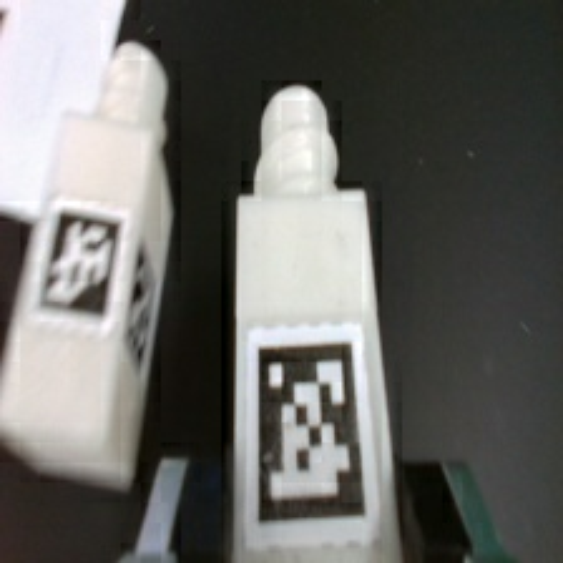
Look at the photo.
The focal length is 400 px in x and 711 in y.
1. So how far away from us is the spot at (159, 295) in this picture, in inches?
5.8 in
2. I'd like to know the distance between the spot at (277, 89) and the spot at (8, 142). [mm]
111 mm
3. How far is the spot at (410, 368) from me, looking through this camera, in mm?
151 mm
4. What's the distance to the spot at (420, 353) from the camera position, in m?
0.153 m
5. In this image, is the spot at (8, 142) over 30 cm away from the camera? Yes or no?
no
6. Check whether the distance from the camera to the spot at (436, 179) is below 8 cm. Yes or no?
no
